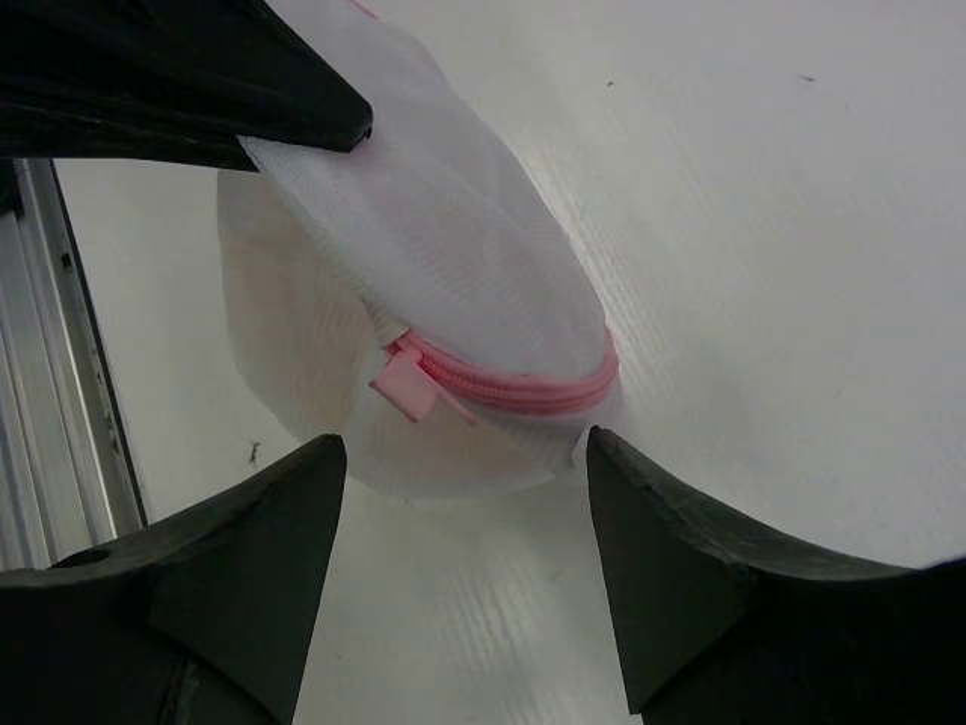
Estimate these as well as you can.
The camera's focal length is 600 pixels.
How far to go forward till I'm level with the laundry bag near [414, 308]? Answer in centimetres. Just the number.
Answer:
0.6
